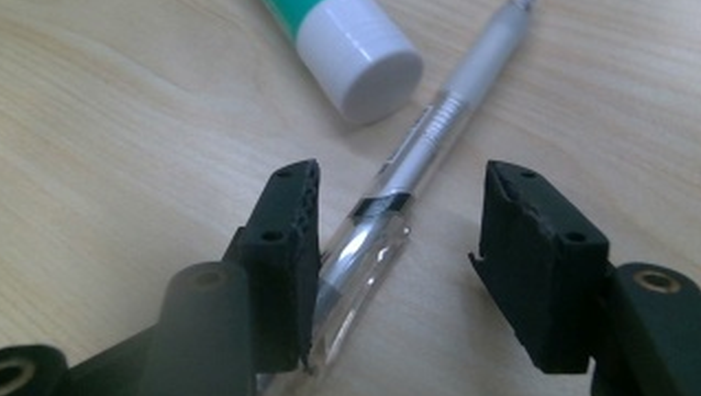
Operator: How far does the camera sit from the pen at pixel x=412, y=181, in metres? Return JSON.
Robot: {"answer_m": 0.117}
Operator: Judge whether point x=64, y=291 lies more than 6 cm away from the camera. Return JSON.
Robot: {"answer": true}
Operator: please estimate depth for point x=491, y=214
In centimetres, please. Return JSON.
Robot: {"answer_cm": 9.0}
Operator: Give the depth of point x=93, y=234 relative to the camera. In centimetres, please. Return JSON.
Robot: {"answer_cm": 12.6}
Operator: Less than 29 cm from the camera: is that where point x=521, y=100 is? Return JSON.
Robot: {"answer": true}
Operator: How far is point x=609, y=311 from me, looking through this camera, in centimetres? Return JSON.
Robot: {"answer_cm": 6.8}
